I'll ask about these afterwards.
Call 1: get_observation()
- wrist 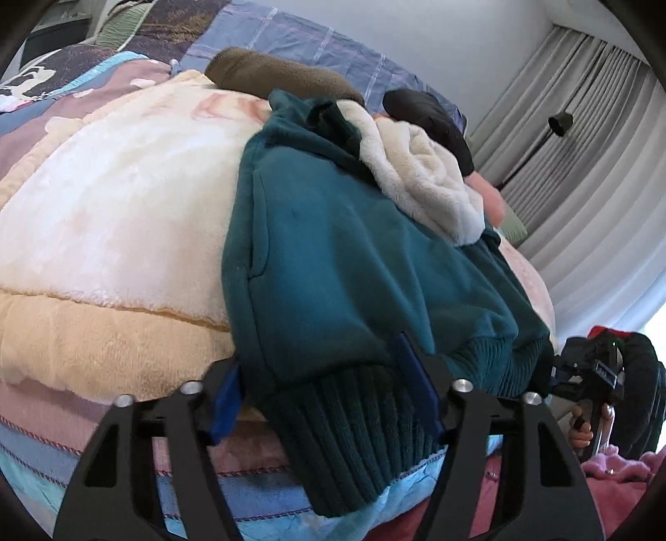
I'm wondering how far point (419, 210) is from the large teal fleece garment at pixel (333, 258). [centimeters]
17.3 centimetres
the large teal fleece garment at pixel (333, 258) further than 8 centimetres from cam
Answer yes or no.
yes
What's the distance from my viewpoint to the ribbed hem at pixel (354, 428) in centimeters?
8.8 centimetres
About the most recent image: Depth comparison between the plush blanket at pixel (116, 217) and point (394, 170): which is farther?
point (394, 170)
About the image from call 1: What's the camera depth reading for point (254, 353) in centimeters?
9.3 centimetres
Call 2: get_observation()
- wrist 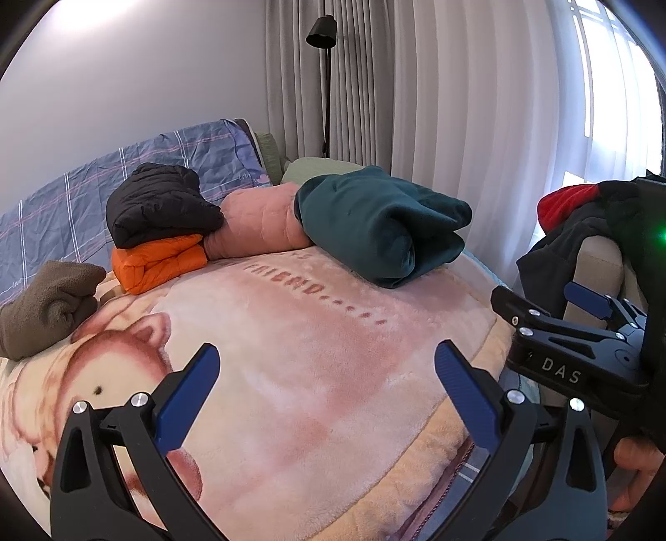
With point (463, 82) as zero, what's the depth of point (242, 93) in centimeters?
57.1 centimetres
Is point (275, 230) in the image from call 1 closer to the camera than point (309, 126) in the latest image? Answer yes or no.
yes
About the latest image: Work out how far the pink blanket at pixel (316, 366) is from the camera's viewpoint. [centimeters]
25.3 centimetres
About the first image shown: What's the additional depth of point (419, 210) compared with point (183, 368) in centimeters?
18.5 centimetres
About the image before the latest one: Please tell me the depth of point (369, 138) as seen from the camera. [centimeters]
28.6 centimetres
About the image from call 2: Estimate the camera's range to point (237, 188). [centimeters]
100.4 centimetres
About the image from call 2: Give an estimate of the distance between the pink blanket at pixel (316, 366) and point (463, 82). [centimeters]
85.1 centimetres
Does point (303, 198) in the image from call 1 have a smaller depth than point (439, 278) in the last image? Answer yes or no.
yes
